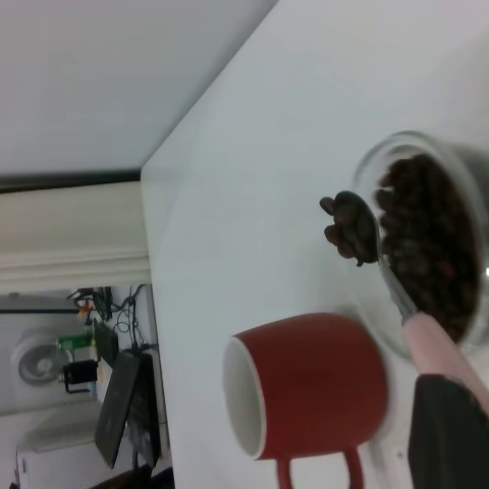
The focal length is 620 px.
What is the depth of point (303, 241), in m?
0.490
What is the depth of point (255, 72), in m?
0.543
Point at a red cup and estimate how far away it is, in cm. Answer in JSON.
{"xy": [306, 389], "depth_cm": 37.1}
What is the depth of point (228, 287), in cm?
67.1
